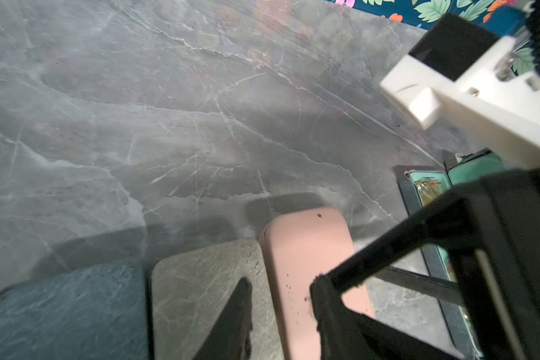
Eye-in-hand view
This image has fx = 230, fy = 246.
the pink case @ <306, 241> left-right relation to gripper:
right
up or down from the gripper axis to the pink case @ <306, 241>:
down
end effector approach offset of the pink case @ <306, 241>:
0.061 m
